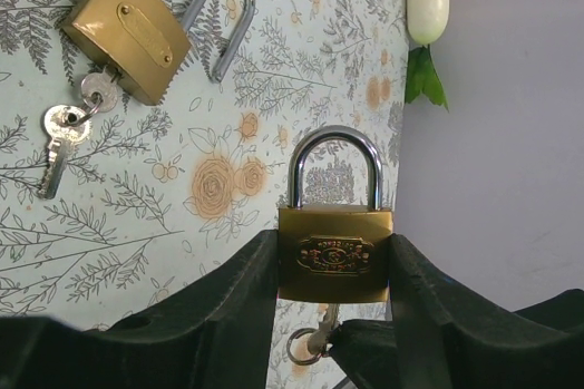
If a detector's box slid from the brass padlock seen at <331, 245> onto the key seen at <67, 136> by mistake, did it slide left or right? left
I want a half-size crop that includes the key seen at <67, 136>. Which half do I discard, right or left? right
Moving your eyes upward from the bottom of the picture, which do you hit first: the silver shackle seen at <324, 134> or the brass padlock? the brass padlock
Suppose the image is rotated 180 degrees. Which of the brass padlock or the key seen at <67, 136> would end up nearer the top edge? the brass padlock
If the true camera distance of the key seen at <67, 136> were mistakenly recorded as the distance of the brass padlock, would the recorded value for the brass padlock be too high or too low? too high
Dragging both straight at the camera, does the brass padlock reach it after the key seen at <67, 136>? no
